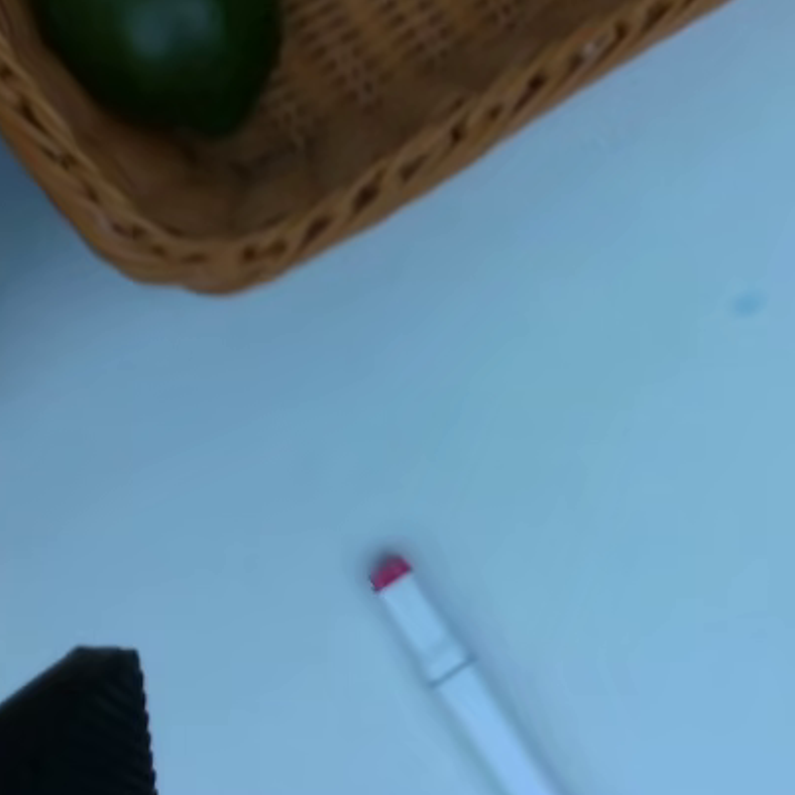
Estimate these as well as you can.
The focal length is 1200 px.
Lining the jaws up with the tan basket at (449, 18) requires a translation of 2 centimeters to the left and 4 centimeters up.
The white-pink marker lies to the gripper's left.
Depth-wise, along the approach, the white-pink marker lies in front of the fingers by 19 centimeters.
Looking down the gripper's axis, the fingertips are behind the tan basket by 26 centimeters.
